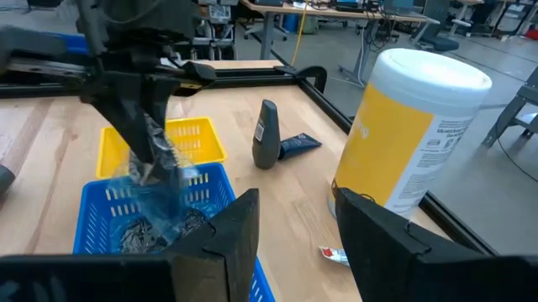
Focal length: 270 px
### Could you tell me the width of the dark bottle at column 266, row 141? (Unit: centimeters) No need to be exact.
Something like 4 centimeters.

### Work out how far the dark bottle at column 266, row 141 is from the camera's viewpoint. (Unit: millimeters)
About 398 millimeters.

